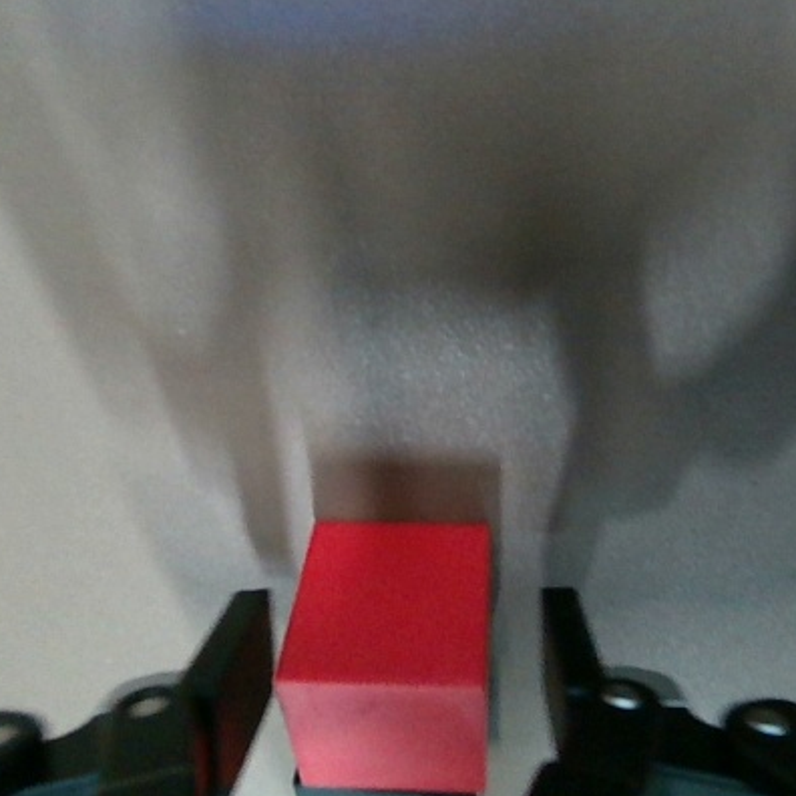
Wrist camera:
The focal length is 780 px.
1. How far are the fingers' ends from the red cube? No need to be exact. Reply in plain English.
From the end effector fingertips to the red cube it is 0.04 metres.
